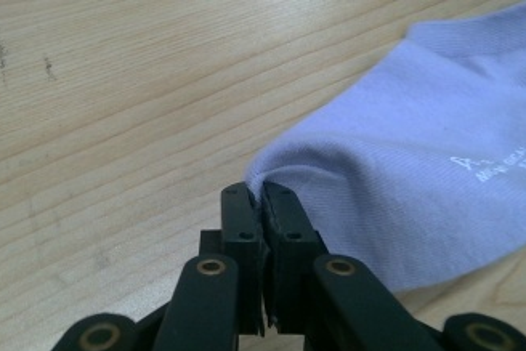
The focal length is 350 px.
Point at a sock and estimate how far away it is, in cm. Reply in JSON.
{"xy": [419, 164], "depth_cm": 10.6}
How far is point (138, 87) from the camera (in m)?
0.159
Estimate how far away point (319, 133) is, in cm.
11.8
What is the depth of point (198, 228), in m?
0.131
